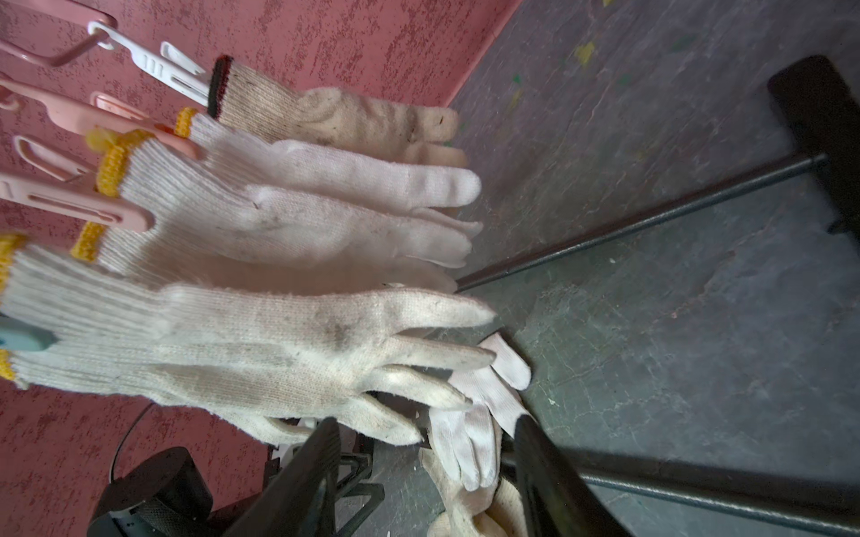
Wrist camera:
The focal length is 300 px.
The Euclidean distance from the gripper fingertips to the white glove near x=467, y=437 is 263mm.
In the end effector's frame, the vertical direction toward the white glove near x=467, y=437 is down.
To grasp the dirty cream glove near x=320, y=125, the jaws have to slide left.
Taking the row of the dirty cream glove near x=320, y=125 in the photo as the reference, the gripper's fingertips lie below it.
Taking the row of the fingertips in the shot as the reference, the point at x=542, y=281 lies above it.
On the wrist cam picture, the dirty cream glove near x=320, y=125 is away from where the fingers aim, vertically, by 75mm up.
